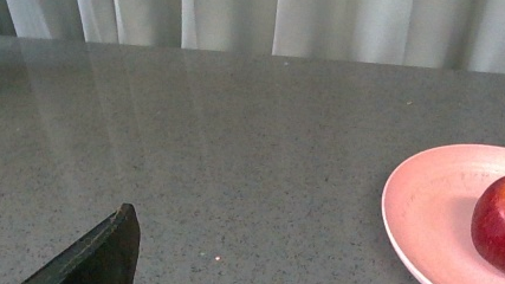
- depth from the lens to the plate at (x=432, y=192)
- 47.2 cm
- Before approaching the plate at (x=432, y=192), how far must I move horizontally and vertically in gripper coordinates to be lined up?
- 14.4 cm to the right and 22.5 cm down
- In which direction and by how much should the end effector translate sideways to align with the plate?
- 14.4 cm to the right
